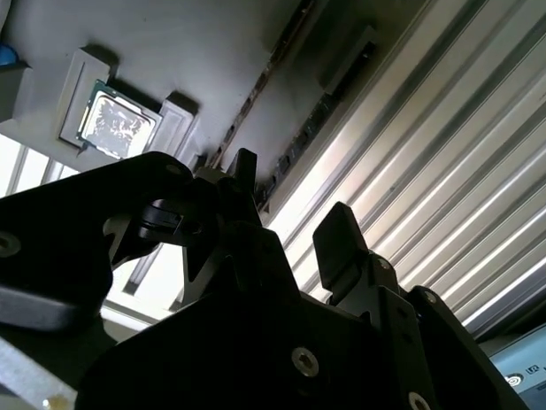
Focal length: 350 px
Is distance camera to the processor chip located at 117,127 smaller than 40 cm?
yes
Any idea how far the processor chip located at 117,127 is from the ram located at 258,91?
8.0 cm or so.
How far off is the ram located at 258,91 from whoever took this picture?
Approximately 19.0 cm.
I wonder if point 248,44 is further away from the camera than point 544,175.
no
If I drew a straight line from point 544,175 to point 534,395, how long would it be?
Somewhere around 19.6 cm.
I'd like to know how much farther point 506,313 is than point 418,123 from where the camera is.
8.2 cm, approximately.
Is the distance from the camera to point 534,83 smaller than the distance from the camera to point 534,395?
yes
Depth estimate for point 295,129, please.
Estimated at 20.4 cm.
